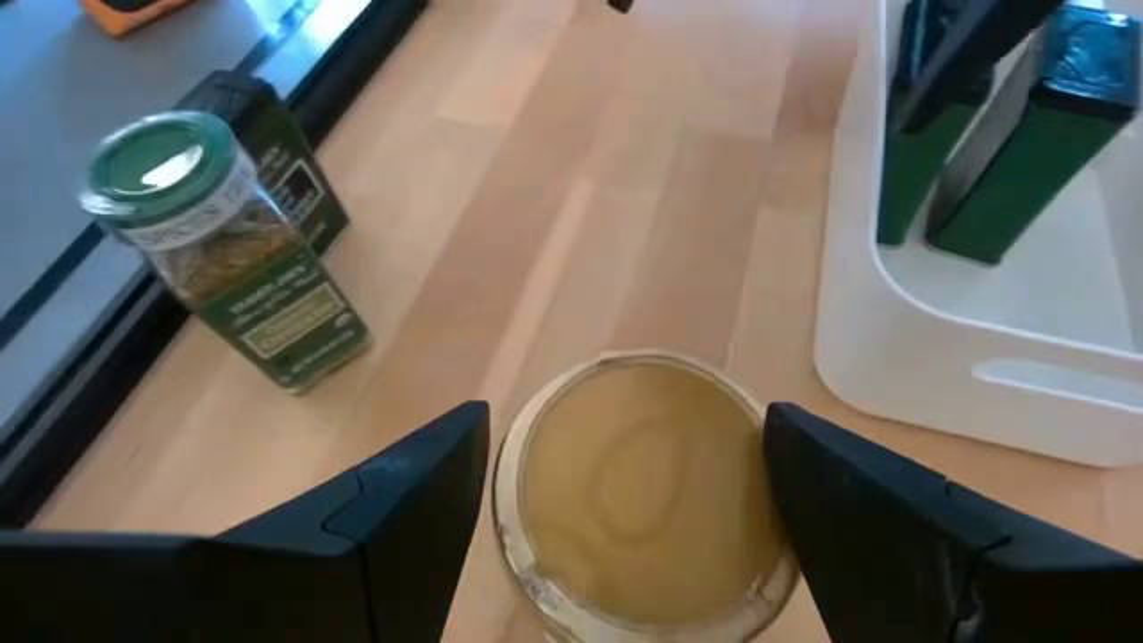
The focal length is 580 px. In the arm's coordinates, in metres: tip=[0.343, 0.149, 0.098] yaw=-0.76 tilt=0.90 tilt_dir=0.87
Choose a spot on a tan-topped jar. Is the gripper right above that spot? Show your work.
Tan-topped jar: pixel (638, 477)
Where the gripper would land: (630, 433)
Error right in the image ≈ 0.001 m
Error up in the image ≈ -0.009 m
Image right, in the arm's axes = (cos(yaw), sin(yaw)) = (cos(-0.76), sin(-0.76)) = (0.725, -0.689)
Image up, in the arm's axes = (-sin(yaw), cos(yaw)) = (0.689, 0.725)
Move = error right * image right + error up * image up = 0.001 * (0.725, -0.689) + (-0.009) * (0.689, 0.725) = (-0.005, -0.007) m
Target = tip + move = (0.343, 0.149) + (-0.005, -0.007) = (0.338, 0.142) m
Length of the move = sqrt((-0.005)^2 + (-0.007)^2) = 0.009 m
Lined up (within 0.02 m)? 0.009 < 0.02, so yes
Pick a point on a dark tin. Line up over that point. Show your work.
Dark tin: pixel (268, 150)
Where the gripper would land: (630, 433)
Error right in the image ≈ -0.139 m
Error up in the image ≈ 0.142 m
Image right, in the arm's axes = (cos(yaw), sin(yaw)) = (cos(-0.76), sin(-0.76)) = (0.725, -0.689)
Image up, in the arm's axes = (-sin(yaw), cos(yaw)) = (0.689, 0.725)
Move = error right * image right + error up * image up = -0.139 * (0.725, -0.689) + 0.142 * (0.689, 0.725) = (-0.003, 0.199) m
Target = tip + move = (0.343, 0.149) + (-0.003, 0.199) = (0.340, 0.348) m
Length of the move = sqrt((-0.003)^2 + 0.199^2) = 0.199 m
Already lined up (within 0.02 m)? 0.199 >= 0.02, so no
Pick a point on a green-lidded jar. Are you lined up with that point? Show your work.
Green-lidded jar: pixel (224, 250)
Where the gripper would land: (630, 433)
Error right in the image ≈ -0.121 m
Error up in the image ≈ 0.071 m
Image right, in the arm's axes = (cos(yaw), sin(yaw)) = (cos(-0.76), sin(-0.76)) = (0.725, -0.689)
Image up, in the arm's axes = (-sin(yaw), cos(yaw)) = (0.689, 0.725)
Move = error right * image right + error up * image up = -0.121 * (0.725, -0.689) + 0.071 * (0.689, 0.725) = (-0.039, 0.135) m
Target = tip + move = (0.343, 0.149) + (-0.039, 0.135) = (0.304, 0.284) m
Length of the move = sqrt((-0.039)^2 + 0.135^2) = 0.141 m
Lined up (within 0.02 m)? 0.141 >= 0.02, so no
